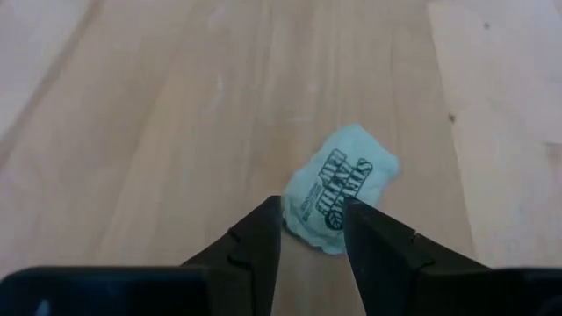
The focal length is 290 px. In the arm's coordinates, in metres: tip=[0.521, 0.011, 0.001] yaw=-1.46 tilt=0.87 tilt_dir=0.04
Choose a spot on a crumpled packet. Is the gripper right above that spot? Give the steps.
Crumpled packet: pixel (302, 230)
Spot straight below the gripper: (309, 207)
Gap right in the picture ≈ -0.003 m
Gap up in the picture ≈ -0.010 m
Picture right, in the arm's axes = (cos(yaw), sin(yaw)) = (cos(-1.46), sin(-1.46)) = (0.111, -0.994)
Picture up, in the arm's axes = (-sin(yaw), cos(yaw)) = (0.994, 0.111)
Move = gap right * picture right + gap up * picture up = -0.003 * (0.111, -0.994) + (-0.010) * (0.994, 0.111) = (-0.010, 0.002) m
New position = tip + move = (0.521, 0.011) + (-0.010, 0.002) = (0.511, 0.013) m
Distance to move = sqrt((-0.010)^2 + 0.002^2) = 0.010 m
Lined up (within 0.02 m)? 0.010 < 0.02, so yes
